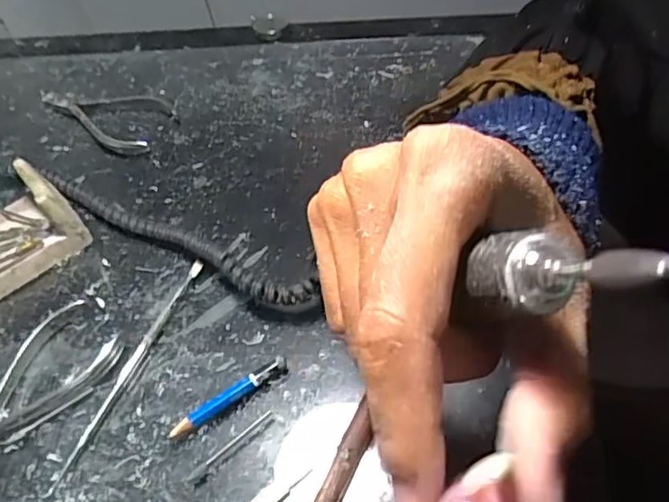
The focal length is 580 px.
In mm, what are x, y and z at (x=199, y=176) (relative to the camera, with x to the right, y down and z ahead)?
(-95, -52, 412)

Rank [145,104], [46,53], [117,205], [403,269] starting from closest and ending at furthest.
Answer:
[403,269] < [117,205] < [145,104] < [46,53]

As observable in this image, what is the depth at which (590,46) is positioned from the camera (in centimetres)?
26.2

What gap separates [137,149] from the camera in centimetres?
43.1

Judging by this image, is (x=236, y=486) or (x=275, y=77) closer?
(x=236, y=486)

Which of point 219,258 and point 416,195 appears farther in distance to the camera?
point 219,258

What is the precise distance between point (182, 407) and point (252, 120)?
0.228 meters

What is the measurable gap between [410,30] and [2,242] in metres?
0.347

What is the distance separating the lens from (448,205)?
124 mm

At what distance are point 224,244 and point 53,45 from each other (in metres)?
0.319

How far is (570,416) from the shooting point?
0.119 m

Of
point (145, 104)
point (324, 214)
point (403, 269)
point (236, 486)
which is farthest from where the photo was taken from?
point (145, 104)

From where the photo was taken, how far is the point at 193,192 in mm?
404

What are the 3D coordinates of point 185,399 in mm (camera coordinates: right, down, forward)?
(-78, 78, 308)

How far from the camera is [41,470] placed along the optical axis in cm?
29.4

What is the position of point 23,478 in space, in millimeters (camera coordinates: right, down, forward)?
(-154, 112, 293)

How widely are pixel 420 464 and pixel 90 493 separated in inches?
8.86

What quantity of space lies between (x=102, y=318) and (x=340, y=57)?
0.902ft

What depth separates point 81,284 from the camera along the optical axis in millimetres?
365

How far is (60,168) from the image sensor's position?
439 millimetres

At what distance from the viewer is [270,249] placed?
362mm

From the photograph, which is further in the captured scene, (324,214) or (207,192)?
(207,192)

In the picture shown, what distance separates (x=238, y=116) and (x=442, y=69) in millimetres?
162
